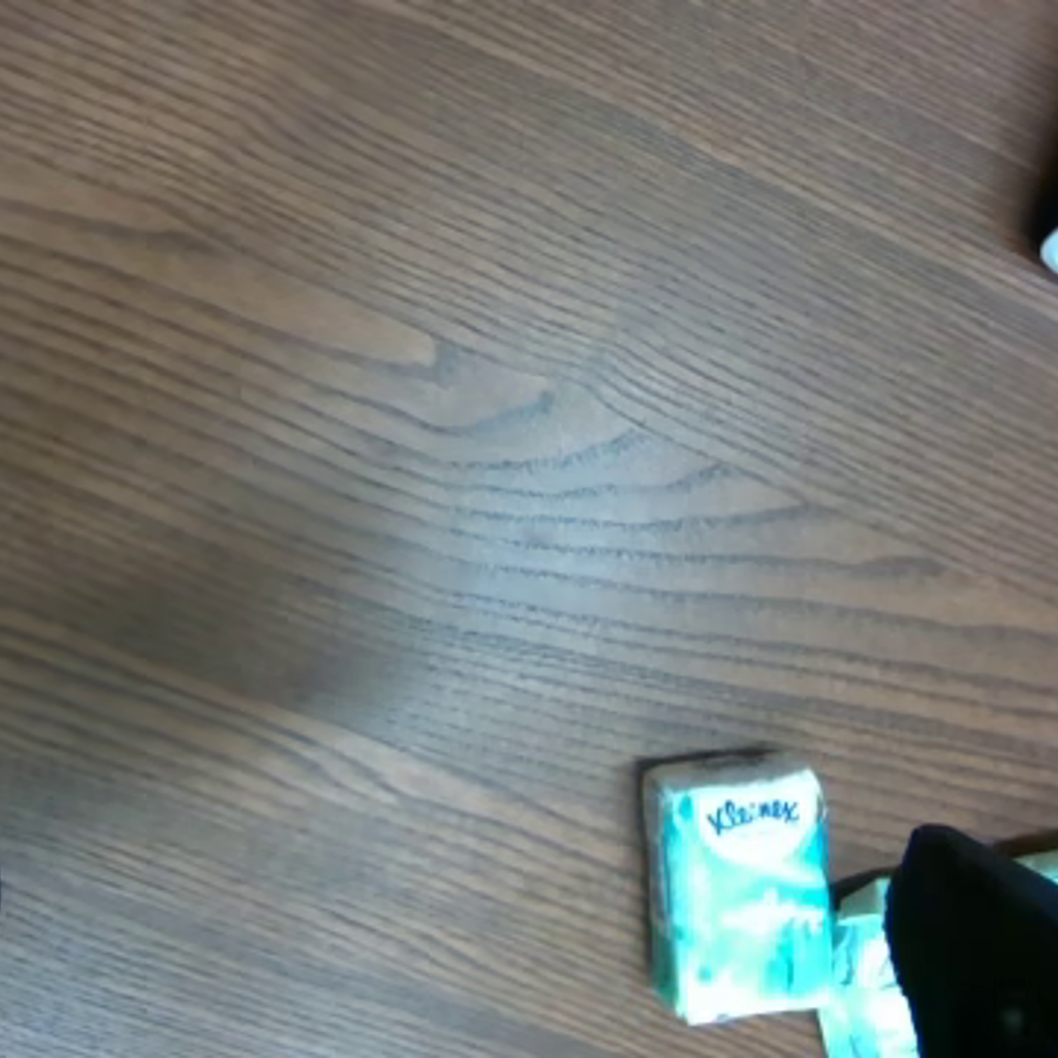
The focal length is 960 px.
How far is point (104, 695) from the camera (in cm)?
28.5
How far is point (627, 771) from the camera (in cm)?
30.9
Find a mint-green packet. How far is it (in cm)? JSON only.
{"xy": [733, 806], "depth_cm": 28.5}
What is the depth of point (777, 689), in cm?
31.5
